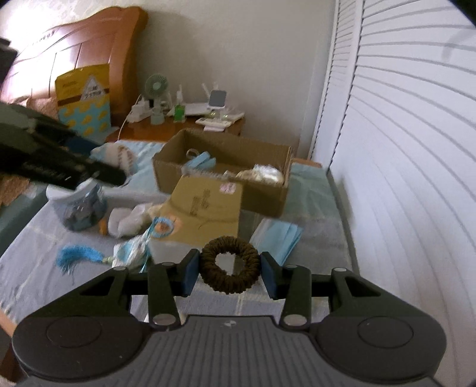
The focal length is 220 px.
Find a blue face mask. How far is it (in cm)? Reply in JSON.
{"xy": [276, 237], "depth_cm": 27.3}
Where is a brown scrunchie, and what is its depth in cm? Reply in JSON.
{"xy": [214, 276], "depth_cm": 12.6}
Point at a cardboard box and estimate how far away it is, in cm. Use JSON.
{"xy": [237, 153], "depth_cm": 44.2}
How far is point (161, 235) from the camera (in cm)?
23.0
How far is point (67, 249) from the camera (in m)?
0.264
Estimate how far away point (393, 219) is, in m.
0.221
